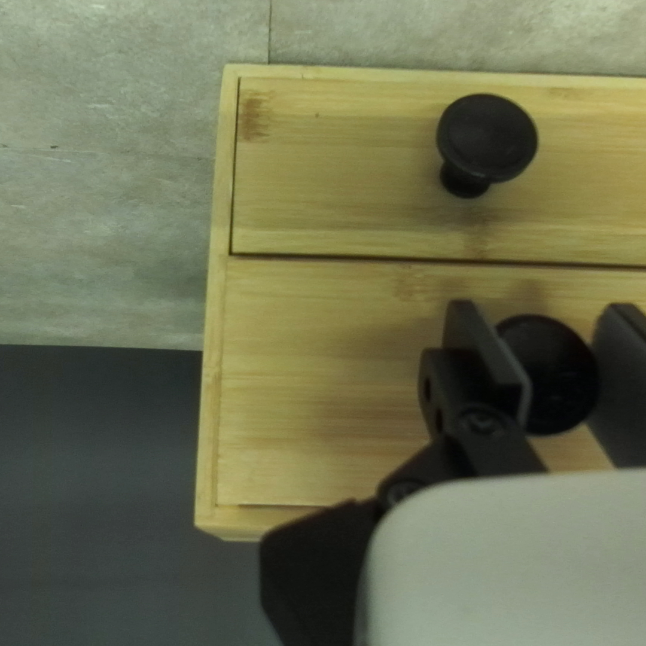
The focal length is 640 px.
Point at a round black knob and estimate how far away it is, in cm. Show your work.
Pixel: (485, 133)
Edges: (438, 149), (537, 138)
Apparent span = √((537 − 438)² + (149 − 138)²) = 100 px
Real span ≈ 2.9 cm
Distance = focal length × real span ÷ apparent span = 640 × 2.9 ÷ 100 = 18.6 cm
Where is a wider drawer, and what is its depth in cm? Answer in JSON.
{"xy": [341, 196], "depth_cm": 21.0}
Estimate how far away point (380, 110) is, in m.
0.22
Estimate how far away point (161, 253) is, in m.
0.39
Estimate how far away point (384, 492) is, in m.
0.10
